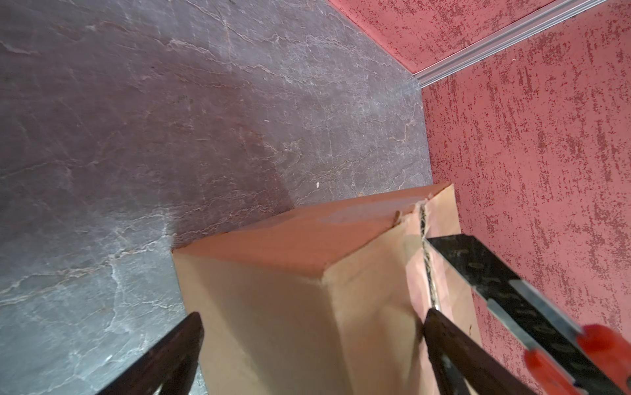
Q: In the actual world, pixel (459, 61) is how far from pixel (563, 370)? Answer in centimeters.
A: approximately 71.3 cm
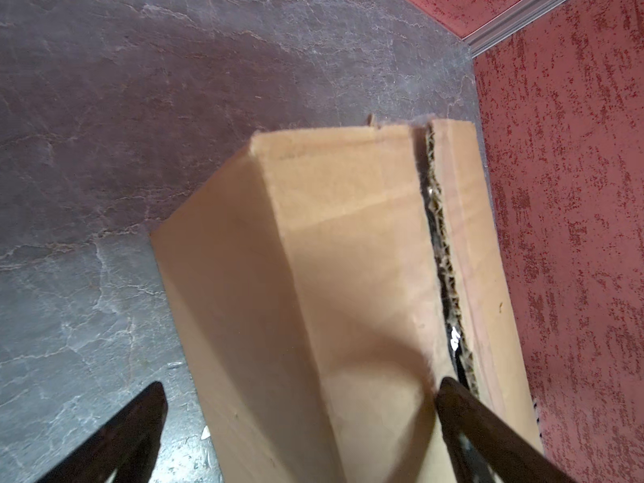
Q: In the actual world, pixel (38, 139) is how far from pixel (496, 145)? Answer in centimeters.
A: approximately 74.3 cm
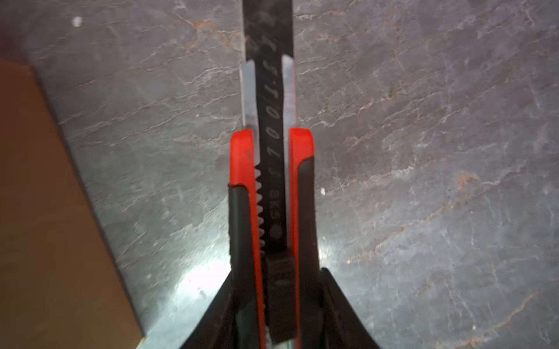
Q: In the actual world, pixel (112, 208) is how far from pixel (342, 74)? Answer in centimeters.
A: approximately 21.9 cm
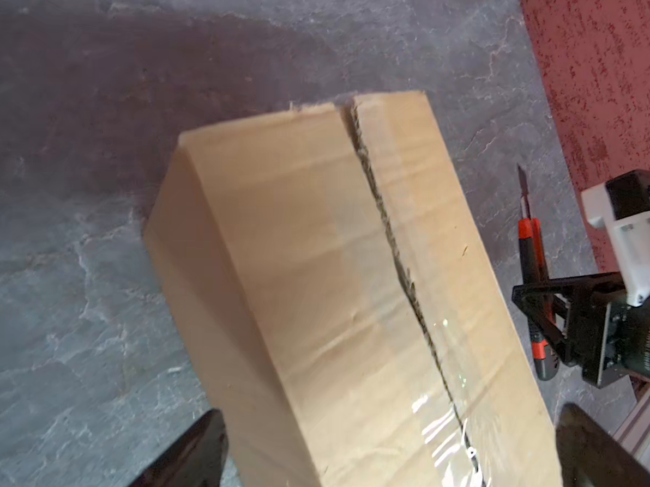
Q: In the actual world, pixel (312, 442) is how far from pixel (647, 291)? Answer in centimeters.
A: approximately 25.5 cm
